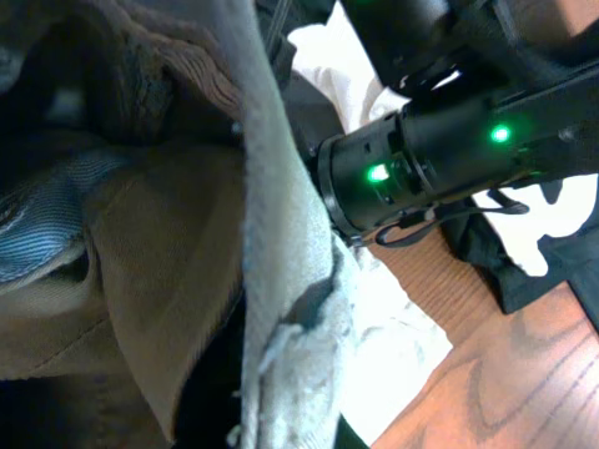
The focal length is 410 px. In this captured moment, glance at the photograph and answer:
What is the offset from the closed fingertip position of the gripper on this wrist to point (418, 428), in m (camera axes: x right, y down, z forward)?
(0.095, 0.117, 0.209)

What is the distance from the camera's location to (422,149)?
0.189m

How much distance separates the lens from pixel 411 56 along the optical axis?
17.6 cm

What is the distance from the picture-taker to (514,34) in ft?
0.506

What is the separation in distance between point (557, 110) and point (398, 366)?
0.752 feet

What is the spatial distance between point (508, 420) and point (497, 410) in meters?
0.012

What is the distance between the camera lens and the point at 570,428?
355mm

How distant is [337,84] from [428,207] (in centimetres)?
19.0

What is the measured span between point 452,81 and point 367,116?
0.605 ft

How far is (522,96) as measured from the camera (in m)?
0.153

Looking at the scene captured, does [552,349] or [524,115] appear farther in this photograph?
[552,349]

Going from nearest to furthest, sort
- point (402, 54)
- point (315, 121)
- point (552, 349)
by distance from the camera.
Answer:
1. point (402, 54)
2. point (315, 121)
3. point (552, 349)

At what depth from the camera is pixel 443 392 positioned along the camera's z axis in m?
0.325

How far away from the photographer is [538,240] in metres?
0.404

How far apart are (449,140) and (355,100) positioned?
0.646 feet

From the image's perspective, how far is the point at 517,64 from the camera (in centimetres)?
15.4

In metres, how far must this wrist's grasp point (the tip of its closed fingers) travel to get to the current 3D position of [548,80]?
0.136

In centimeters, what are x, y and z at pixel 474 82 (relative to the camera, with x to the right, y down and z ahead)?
(7.2, -5.8, 17.2)

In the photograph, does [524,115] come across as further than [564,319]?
No

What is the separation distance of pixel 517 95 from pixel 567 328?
33.8 cm

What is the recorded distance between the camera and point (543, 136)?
0.498 feet

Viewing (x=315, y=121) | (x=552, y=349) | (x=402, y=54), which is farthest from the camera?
(x=552, y=349)

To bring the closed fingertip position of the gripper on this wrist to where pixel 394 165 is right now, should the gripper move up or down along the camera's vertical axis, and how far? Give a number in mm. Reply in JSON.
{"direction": "up", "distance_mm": 62}

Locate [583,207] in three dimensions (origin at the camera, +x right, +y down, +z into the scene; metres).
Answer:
(0.277, -0.016, 0.414)

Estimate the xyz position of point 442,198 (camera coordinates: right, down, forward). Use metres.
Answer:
(0.069, -0.012, 0.201)
